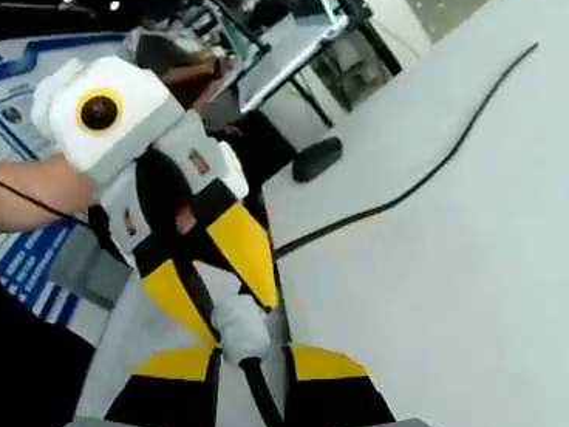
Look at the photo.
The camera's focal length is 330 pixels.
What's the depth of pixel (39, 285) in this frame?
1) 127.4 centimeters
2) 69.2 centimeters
1)

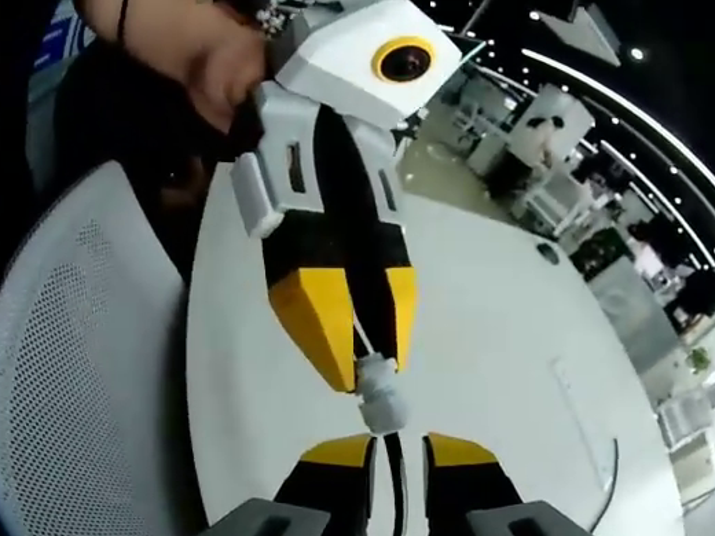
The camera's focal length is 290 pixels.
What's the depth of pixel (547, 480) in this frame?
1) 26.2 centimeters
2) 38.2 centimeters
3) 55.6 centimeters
1)

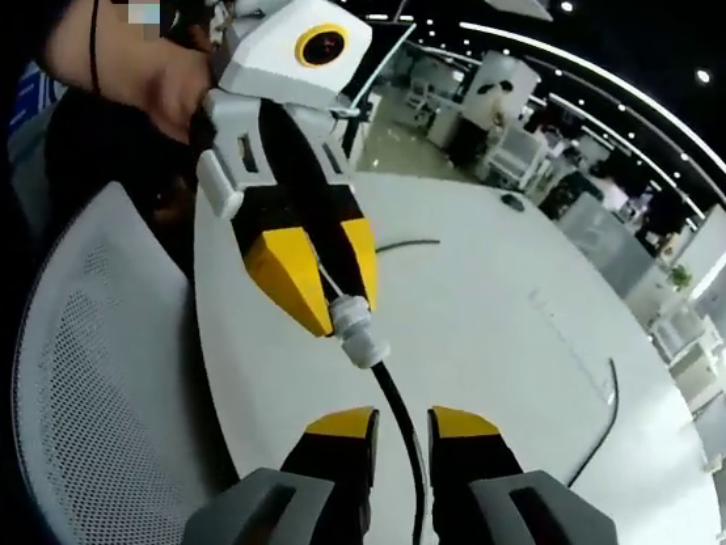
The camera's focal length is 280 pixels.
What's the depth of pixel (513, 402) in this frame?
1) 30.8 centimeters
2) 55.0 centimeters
1)

